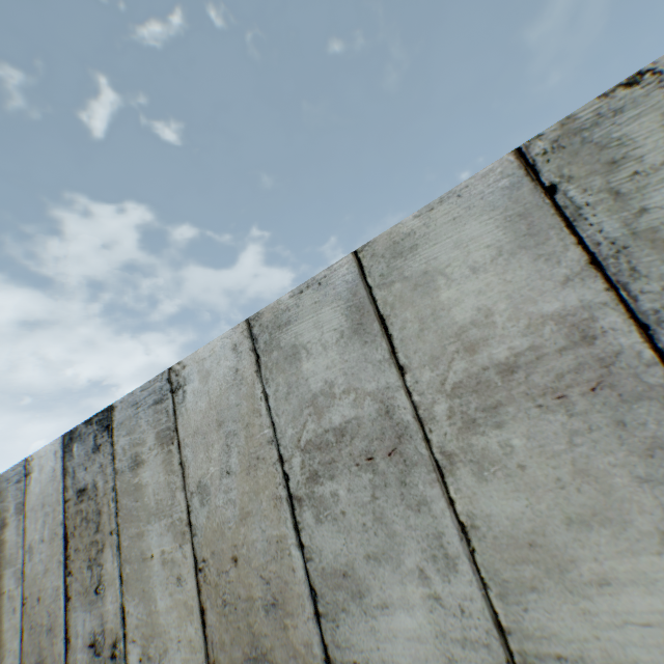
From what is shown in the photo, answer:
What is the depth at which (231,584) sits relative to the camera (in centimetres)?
271

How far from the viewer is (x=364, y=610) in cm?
212

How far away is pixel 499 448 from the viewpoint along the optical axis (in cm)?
188

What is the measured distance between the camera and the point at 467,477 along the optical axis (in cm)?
194

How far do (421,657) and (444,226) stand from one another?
2.62 metres

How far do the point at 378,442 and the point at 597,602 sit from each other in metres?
1.28

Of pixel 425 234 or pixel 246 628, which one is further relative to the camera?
pixel 246 628

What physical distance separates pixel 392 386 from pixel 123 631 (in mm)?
3765

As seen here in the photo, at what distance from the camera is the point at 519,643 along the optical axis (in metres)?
1.70

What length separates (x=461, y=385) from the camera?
2.04 m

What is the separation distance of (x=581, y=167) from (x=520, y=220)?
0.40m

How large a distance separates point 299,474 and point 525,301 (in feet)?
6.45

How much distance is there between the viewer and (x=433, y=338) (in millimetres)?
2172

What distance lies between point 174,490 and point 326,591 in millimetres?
1803

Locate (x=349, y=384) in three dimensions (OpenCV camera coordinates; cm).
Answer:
(13, 38, 244)

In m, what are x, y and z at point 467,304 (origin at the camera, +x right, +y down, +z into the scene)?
(0.85, -0.17, 2.09)

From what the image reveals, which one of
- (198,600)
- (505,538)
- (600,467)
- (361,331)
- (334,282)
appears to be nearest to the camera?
(600,467)

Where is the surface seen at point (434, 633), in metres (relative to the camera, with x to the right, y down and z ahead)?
(0.59, 1.73, 1.90)

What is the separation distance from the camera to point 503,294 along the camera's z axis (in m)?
1.99

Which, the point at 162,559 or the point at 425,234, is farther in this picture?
the point at 162,559

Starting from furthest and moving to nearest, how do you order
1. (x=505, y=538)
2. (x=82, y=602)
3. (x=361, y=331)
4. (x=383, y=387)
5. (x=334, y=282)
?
(x=82, y=602) > (x=334, y=282) > (x=361, y=331) > (x=383, y=387) > (x=505, y=538)

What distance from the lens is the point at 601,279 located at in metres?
1.76

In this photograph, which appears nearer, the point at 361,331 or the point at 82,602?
the point at 361,331
